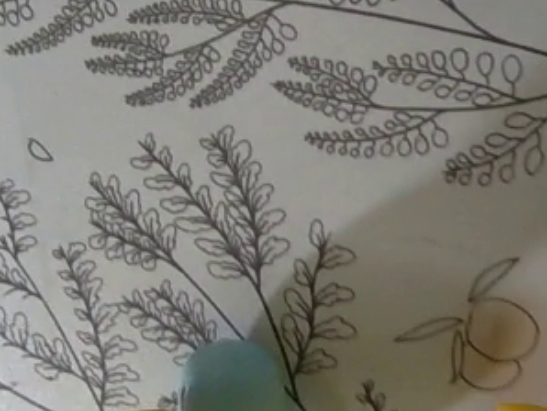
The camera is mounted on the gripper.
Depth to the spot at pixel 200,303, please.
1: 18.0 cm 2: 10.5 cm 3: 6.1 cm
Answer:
2: 10.5 cm
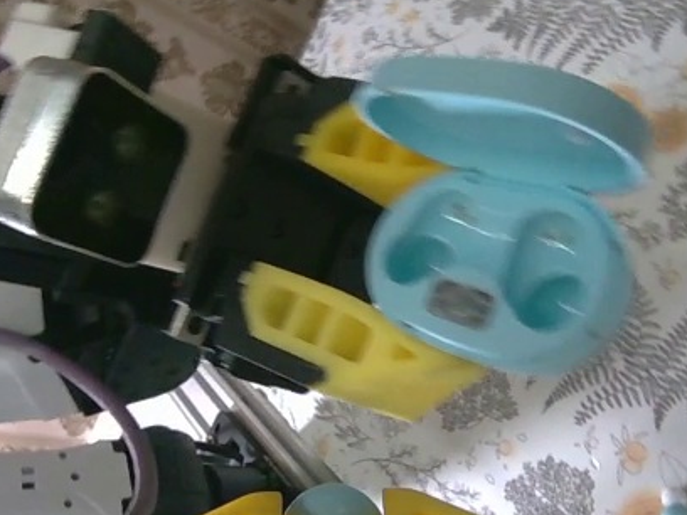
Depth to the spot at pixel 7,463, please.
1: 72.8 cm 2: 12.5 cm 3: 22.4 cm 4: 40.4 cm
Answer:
4: 40.4 cm
